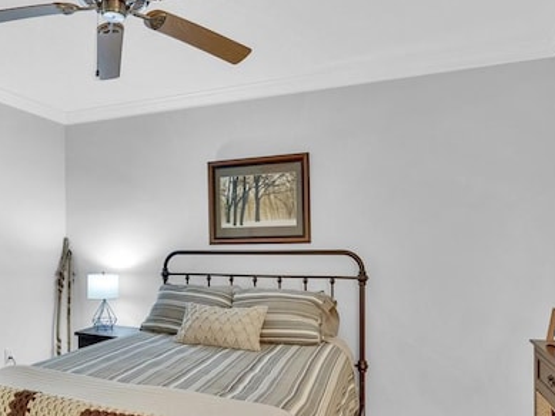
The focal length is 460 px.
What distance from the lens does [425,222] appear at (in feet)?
10.5

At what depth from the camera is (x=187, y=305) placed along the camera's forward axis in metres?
3.09

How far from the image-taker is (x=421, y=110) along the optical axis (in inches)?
129

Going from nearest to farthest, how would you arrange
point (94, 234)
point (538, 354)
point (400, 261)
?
point (538, 354)
point (400, 261)
point (94, 234)

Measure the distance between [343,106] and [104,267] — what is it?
245cm

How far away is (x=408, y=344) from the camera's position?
3.19 meters

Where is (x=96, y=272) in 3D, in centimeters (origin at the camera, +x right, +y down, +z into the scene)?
(-167, 60, 400)

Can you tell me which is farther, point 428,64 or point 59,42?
point 428,64

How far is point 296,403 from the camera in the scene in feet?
6.00

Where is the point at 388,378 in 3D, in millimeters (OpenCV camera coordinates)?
(761, 1190, 3212)

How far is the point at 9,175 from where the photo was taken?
357 cm

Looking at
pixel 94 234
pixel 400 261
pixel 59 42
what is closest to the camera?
pixel 59 42

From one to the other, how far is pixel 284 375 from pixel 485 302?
1578mm

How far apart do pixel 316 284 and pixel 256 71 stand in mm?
1608

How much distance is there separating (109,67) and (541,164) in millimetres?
2594

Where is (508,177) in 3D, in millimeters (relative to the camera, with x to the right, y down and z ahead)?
(1433, -180, 3100)

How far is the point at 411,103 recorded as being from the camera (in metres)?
3.30

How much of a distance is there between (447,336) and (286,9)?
227 cm

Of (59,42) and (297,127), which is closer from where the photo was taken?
(59,42)

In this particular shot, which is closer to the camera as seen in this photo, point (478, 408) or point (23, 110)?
point (478, 408)

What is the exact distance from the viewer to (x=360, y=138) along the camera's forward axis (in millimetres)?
3379

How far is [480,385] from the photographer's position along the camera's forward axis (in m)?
3.06

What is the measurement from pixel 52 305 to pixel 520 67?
4.04m
